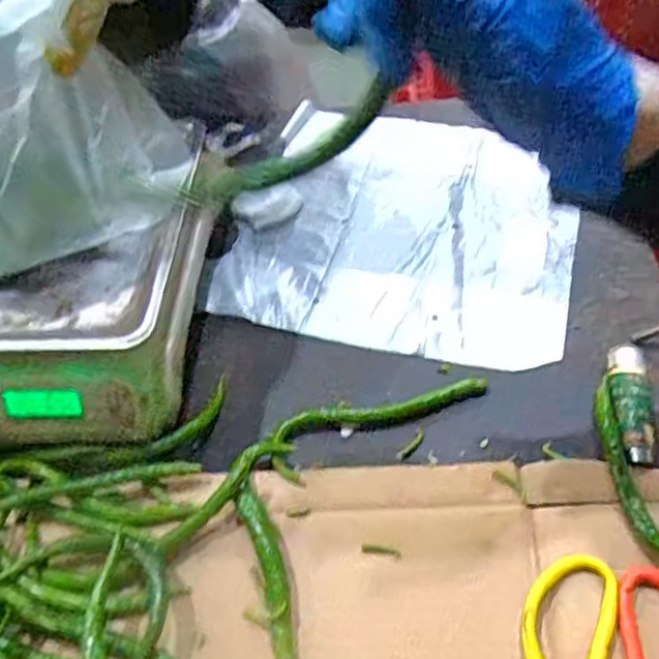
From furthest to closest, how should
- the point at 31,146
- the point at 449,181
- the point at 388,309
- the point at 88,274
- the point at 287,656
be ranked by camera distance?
the point at 449,181 > the point at 388,309 > the point at 88,274 > the point at 31,146 > the point at 287,656

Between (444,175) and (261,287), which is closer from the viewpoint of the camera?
(261,287)

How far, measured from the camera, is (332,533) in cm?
44.6

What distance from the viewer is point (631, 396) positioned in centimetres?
47.0

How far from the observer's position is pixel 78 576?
0.443m

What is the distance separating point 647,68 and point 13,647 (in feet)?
1.583

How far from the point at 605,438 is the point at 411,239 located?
25.9 cm

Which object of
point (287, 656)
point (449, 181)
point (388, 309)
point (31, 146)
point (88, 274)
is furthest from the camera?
point (449, 181)

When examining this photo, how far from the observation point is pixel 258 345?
574mm

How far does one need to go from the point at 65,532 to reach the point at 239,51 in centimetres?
55.9

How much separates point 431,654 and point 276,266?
36.1cm

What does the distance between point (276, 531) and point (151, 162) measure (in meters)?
0.292

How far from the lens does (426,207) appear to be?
2.107 feet

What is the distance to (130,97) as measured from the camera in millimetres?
515

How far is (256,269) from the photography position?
61.7 centimetres

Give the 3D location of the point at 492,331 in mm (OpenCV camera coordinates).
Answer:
(138, 2, 548)

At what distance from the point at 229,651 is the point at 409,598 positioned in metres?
0.120

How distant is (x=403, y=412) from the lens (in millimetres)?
501

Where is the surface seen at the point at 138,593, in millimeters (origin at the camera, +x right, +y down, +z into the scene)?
(-127, 175, 433)

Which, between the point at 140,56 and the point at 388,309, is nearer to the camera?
the point at 388,309

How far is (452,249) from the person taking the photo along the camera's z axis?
613 mm

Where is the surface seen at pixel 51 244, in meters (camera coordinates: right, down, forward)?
(-0.196, -0.059, 0.471)
